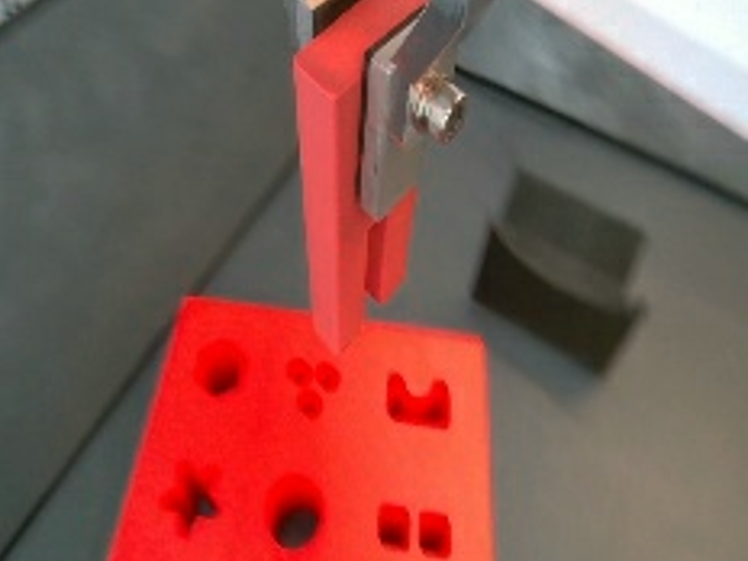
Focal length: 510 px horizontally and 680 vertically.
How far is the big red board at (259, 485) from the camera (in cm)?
32.8
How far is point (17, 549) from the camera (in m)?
0.353
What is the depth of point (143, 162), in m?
0.429
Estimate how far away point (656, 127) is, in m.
0.524
